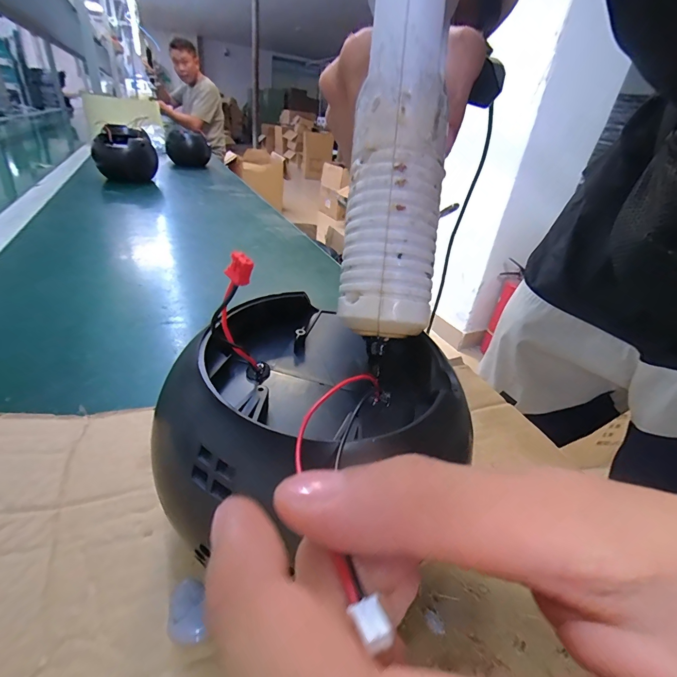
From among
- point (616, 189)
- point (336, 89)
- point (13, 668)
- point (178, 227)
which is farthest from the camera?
point (178, 227)

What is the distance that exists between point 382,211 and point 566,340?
0.35 meters

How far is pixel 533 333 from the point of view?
39.8 centimetres

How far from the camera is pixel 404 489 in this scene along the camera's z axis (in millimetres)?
69

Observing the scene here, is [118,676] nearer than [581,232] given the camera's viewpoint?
Yes

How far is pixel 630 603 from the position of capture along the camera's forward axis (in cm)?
5.8

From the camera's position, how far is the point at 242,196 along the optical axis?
830mm

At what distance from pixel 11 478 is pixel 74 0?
5.925 ft

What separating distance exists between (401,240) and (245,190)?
2.811 feet

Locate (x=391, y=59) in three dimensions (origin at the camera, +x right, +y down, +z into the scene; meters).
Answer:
(0.020, -0.104, 0.134)

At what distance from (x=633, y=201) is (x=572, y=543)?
367mm

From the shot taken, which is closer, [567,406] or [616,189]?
[616,189]

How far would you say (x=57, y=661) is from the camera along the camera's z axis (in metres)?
0.12

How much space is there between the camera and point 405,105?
0.438 feet

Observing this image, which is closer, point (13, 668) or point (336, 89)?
point (13, 668)

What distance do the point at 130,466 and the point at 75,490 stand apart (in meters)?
0.03

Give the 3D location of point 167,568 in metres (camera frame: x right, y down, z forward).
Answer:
(-0.072, 0.098, 0.153)

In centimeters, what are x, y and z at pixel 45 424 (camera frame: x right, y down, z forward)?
(-16.3, 4.8, 20.1)

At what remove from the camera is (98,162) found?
79.3 cm

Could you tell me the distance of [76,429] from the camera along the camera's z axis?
20.5cm

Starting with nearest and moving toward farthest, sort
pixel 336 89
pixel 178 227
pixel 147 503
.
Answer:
1. pixel 147 503
2. pixel 336 89
3. pixel 178 227

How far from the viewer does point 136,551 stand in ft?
0.52

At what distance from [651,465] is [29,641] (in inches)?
17.58
